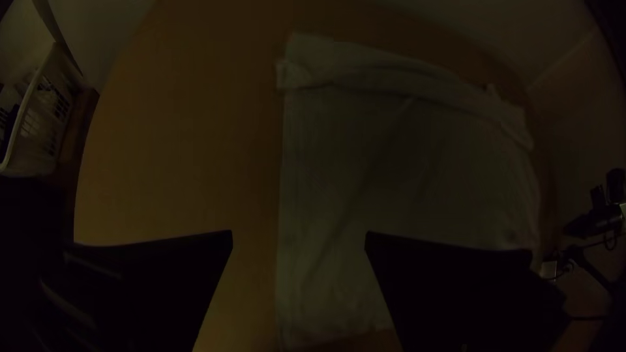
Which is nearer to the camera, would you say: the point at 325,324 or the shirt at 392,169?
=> The point at 325,324
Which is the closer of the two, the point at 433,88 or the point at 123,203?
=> The point at 123,203
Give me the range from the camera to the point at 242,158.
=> 23.6cm
